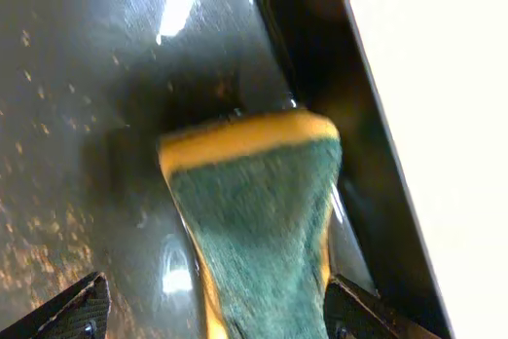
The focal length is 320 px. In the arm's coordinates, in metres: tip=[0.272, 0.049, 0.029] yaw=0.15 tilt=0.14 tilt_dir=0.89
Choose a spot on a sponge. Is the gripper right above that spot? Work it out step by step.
Sponge: at (251, 169)
Spot straight below the gripper: (212, 274)
Offset right in the picture ≈ 0.011 m
Offset up in the picture ≈ 0.037 m
Picture right, in the arm's axes = (cos(yaw), sin(yaw)) = (cos(0.15), sin(0.15)) = (0.989, 0.149)
Picture up, in the arm's axes = (-sin(yaw), cos(yaw)) = (-0.149, 0.989)
Move = offset right * picture right + offset up * picture up = 0.011 * (0.989, 0.149) + 0.037 * (-0.149, 0.989) = (0.005, 0.038) m
New position = tip + move = (0.272, 0.049) + (0.005, 0.038) = (0.277, 0.087) m
Length of the move = sqrt(0.005^2 + 0.038^2) = 0.038 m
Lined up (within 0.02 m)? 0.038 >= 0.02, so no
